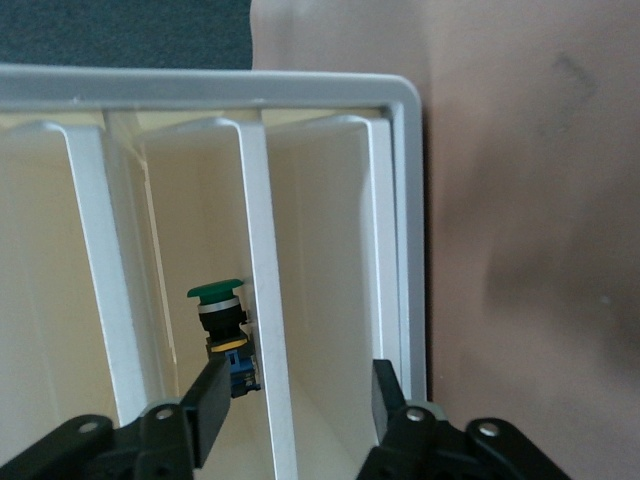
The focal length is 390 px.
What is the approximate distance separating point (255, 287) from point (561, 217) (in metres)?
0.132

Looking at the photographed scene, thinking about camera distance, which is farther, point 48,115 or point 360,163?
point 360,163

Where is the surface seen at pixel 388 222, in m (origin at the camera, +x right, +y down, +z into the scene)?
(0.035, -0.012, 0.207)

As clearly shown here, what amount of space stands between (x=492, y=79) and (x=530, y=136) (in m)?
0.032

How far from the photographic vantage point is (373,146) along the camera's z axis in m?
0.197

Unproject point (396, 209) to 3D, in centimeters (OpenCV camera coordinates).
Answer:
(3.9, -1.9, 20.8)

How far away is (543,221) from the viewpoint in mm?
145

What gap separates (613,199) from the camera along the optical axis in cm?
12.1

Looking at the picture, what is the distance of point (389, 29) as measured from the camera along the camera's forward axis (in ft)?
0.733

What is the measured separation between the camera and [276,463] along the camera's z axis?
192 mm

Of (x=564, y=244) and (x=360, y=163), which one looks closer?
(x=564, y=244)

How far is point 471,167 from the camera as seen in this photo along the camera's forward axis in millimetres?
176

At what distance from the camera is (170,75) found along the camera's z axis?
150 mm

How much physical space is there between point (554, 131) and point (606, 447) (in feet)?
0.365

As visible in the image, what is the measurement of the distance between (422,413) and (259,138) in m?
0.127

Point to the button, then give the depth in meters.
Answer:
(222, 325), 0.260 meters

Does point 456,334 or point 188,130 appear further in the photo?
point 456,334

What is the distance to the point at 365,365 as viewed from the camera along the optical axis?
0.794 feet
